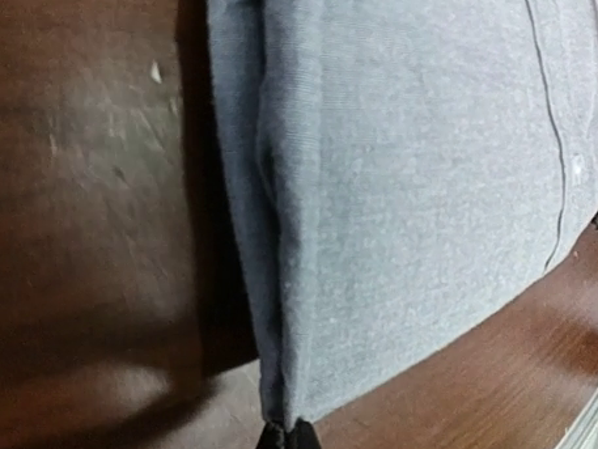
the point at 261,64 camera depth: 9 cm
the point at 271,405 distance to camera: 9 cm
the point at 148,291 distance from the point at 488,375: 17 cm
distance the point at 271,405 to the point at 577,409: 39 cm
